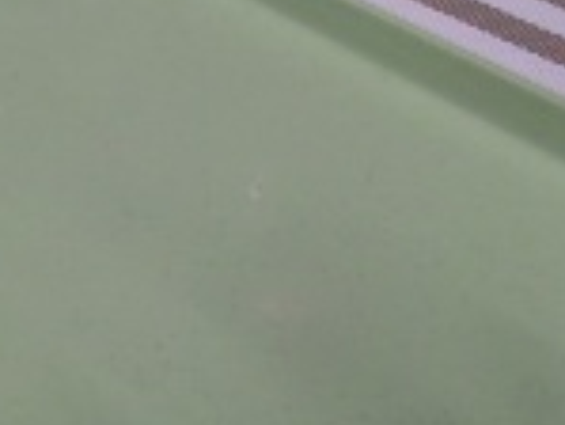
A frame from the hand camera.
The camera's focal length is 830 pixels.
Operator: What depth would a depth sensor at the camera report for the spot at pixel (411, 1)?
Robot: 24.9 centimetres.
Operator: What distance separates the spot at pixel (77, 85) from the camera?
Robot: 22.4 centimetres.
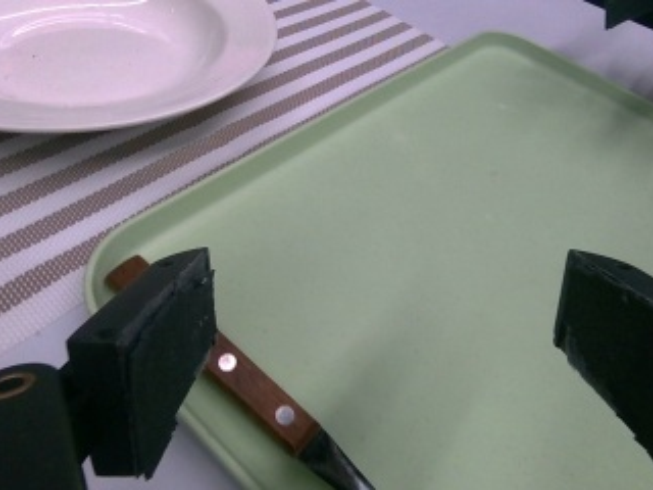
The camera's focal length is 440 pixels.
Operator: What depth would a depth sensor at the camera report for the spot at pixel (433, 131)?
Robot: 27.9 centimetres.
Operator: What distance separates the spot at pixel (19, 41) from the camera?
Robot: 26.6 centimetres.
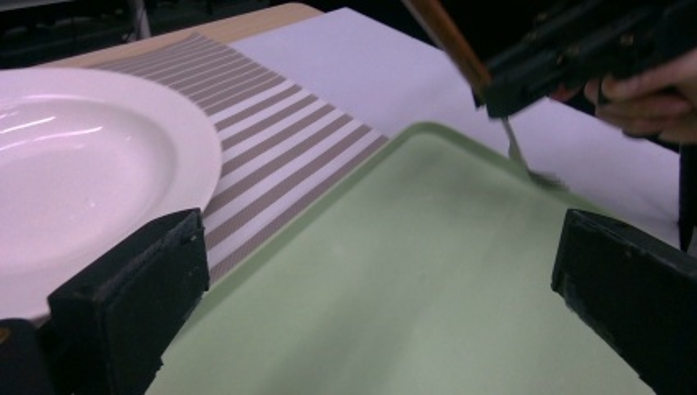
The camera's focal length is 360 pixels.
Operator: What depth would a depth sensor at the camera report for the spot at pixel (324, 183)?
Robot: 29.0 centimetres.
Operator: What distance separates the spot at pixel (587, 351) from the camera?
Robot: 22.8 centimetres.
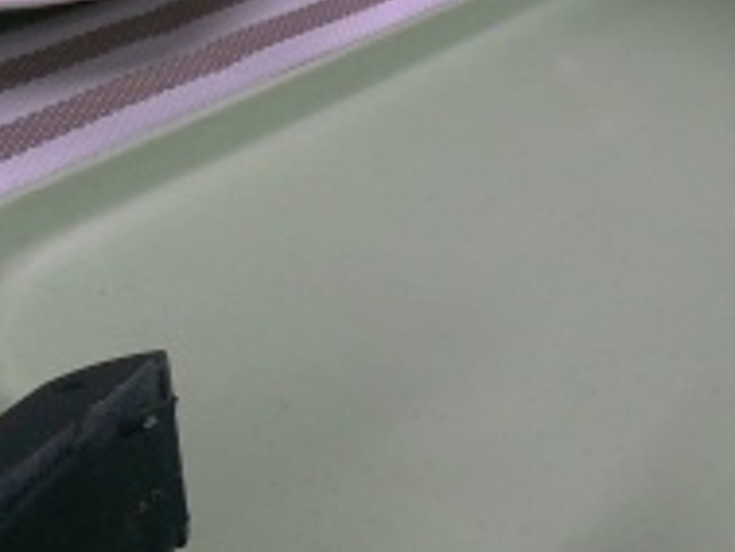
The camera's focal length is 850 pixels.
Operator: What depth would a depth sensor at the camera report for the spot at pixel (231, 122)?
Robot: 22.0 centimetres.
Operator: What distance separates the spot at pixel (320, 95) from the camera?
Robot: 23.5 centimetres.
